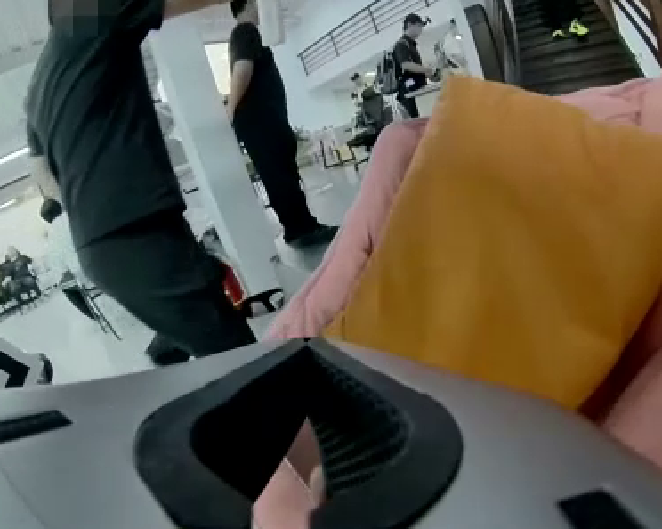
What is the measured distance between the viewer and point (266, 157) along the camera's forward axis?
143.7 cm

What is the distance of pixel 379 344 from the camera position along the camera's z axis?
373 mm

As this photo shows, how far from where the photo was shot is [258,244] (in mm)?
1572

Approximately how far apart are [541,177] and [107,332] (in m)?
2.915

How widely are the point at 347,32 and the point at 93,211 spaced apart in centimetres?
712.2

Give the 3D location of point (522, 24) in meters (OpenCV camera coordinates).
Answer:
(2.674, -3.003, 2.271)

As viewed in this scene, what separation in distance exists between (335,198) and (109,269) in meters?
2.340

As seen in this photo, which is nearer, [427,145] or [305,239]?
[427,145]

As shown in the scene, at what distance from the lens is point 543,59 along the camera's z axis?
1959 millimetres

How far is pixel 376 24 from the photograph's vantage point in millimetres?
4559

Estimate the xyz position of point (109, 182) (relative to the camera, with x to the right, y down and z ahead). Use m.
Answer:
(-0.475, -0.156, 0.448)

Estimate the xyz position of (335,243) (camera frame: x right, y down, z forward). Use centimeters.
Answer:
(1.0, -4.4, 56.3)

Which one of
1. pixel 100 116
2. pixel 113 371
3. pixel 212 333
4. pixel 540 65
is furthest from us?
pixel 540 65

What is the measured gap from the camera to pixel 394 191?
1.722 ft

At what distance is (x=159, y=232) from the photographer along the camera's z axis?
0.536 meters

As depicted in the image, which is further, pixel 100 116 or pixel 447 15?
pixel 447 15

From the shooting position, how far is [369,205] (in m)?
0.537

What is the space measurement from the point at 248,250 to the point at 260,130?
2.292ft

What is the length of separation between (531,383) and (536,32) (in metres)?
4.120

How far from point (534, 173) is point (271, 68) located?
4.897 ft

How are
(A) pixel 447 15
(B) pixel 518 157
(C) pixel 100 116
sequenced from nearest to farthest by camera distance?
(B) pixel 518 157 < (C) pixel 100 116 < (A) pixel 447 15

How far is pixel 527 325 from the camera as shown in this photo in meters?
0.271

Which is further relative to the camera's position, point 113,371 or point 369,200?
point 113,371
